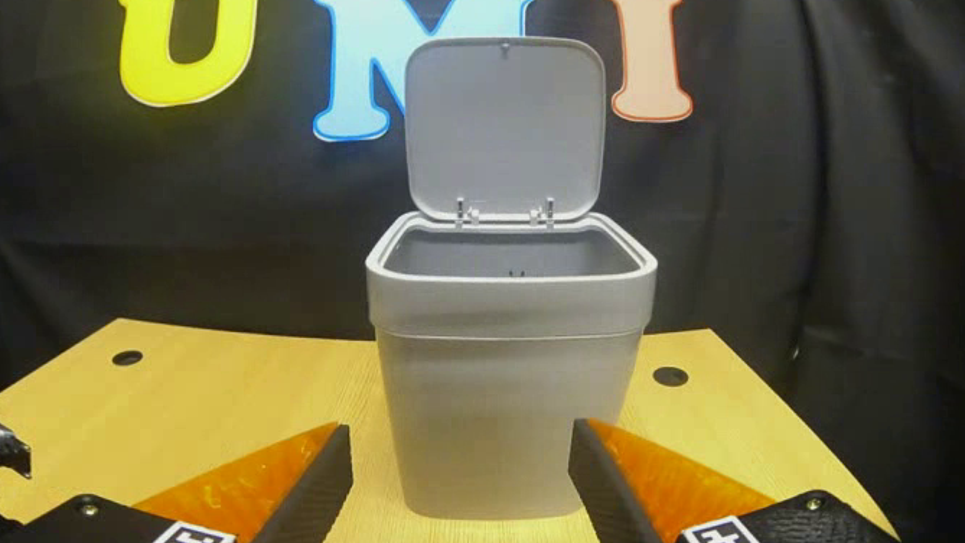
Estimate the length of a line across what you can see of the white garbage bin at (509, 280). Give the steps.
Real span ~ 18.1 cm
Edges: (368, 278), (654, 278)
Span in the image = 654 - 368 = 286 px
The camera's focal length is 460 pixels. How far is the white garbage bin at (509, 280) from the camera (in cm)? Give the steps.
Depth = focal length * real span / span in the image = 460 * 18.1 / 286 = 29.1 cm
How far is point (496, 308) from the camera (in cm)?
27.1
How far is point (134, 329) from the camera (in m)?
0.660
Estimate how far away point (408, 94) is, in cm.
41.0
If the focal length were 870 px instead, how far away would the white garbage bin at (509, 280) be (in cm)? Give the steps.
Depth = focal length * real span / span in the image = 870 * 18.1 / 286 = 55.1 cm
